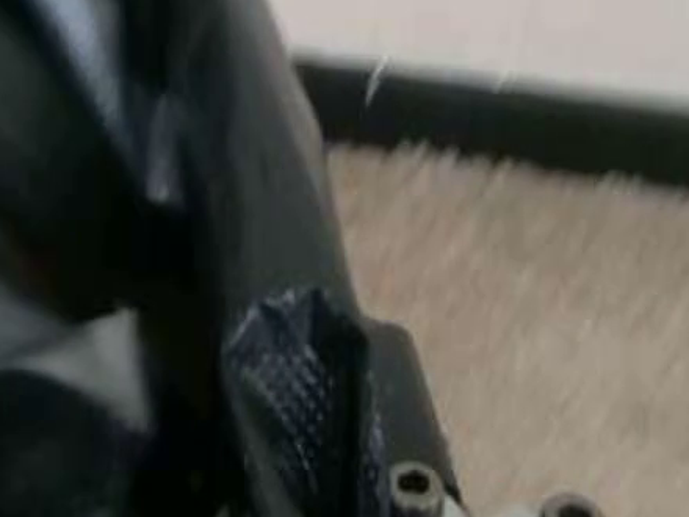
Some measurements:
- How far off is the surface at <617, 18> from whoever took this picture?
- approximately 17in
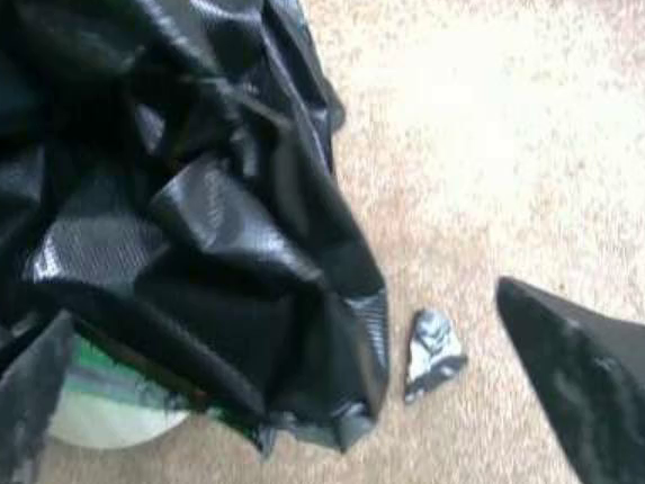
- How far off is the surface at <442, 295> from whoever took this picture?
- approximately 18in
